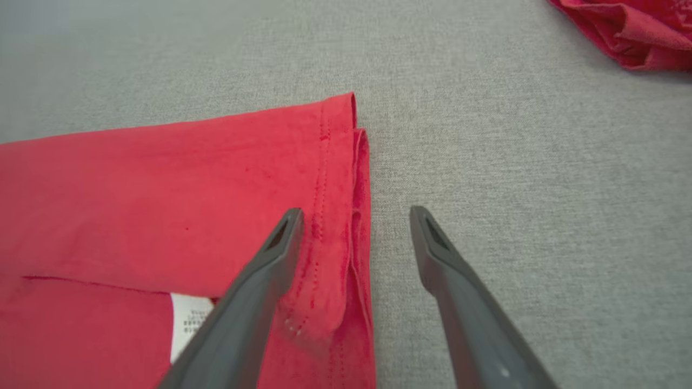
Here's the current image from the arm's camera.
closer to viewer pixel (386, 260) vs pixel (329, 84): pixel (386, 260)
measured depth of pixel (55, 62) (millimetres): 264
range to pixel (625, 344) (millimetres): 95
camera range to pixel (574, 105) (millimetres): 148
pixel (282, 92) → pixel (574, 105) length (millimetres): 178
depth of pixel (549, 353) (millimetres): 98
